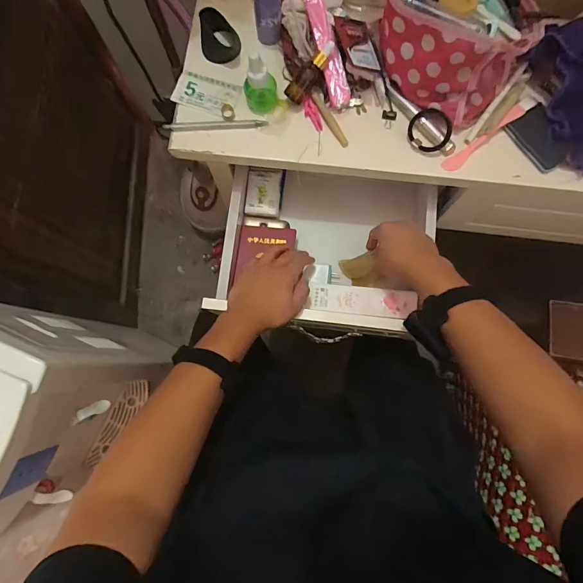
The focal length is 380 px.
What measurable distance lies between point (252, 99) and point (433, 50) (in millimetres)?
232

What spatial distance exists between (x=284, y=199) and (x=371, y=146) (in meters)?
0.174

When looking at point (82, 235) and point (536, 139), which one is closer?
point (536, 139)

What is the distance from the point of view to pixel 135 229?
1.226 m

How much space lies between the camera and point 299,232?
0.625 m

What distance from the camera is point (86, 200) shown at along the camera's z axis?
95.8 centimetres

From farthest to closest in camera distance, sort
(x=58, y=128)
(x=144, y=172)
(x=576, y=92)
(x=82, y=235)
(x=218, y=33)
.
(x=144, y=172) > (x=82, y=235) > (x=58, y=128) > (x=218, y=33) > (x=576, y=92)

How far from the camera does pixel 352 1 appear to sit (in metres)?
0.532

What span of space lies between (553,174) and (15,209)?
91.5 cm

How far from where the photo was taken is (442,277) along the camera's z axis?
441mm

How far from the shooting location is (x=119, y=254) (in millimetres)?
1128

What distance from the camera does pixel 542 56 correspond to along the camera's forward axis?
49.9cm

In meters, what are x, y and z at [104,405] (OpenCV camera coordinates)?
(-0.282, 0.172, 0.568)

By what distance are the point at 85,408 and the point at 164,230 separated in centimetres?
77.3

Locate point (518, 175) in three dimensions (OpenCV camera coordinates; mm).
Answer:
(299, -153, 497)

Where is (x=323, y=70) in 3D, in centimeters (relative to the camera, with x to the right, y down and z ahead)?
(4.2, -29.1, 49.7)

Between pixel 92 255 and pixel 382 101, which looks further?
pixel 92 255

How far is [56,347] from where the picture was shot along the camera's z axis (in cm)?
55.4

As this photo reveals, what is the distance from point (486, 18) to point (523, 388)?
1.354 ft

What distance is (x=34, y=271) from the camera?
2.708 ft

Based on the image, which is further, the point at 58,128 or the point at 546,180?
the point at 58,128

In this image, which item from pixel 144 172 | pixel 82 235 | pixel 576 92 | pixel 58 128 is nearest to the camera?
pixel 576 92

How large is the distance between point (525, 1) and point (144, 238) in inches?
45.13
